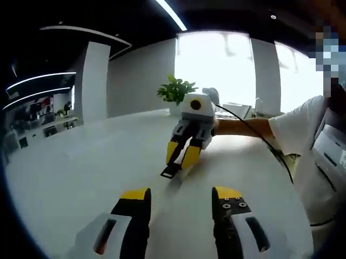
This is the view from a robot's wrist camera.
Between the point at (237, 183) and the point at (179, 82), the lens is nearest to the point at (237, 183).
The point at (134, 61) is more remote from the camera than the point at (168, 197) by 2563 mm.
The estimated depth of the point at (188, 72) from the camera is 2264 mm.
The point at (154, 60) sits 2489 mm from the camera.
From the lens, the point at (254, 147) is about 343 mm away.
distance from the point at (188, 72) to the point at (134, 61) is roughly 1812 mm
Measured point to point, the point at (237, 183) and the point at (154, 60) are 3194 mm apart.
